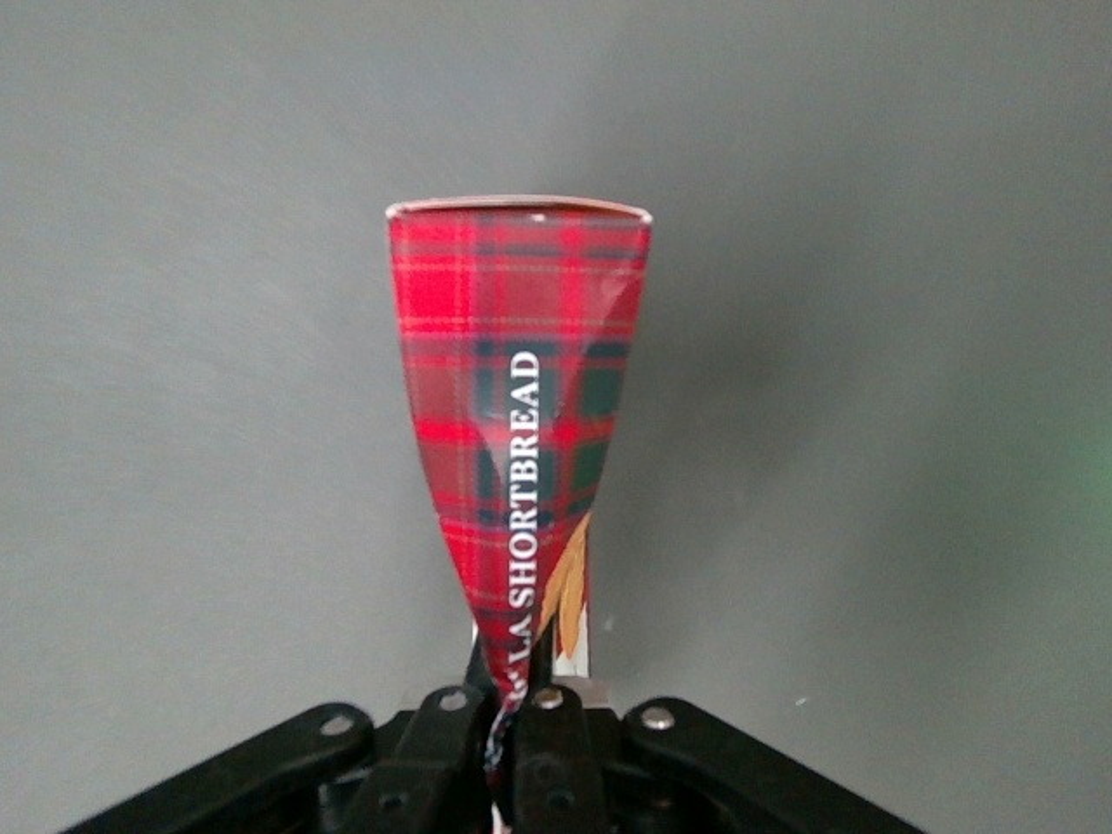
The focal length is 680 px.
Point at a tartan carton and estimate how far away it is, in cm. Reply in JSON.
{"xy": [522, 435], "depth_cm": 11.5}
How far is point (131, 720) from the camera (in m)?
0.278
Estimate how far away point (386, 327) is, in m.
0.258
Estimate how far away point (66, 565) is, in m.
0.259
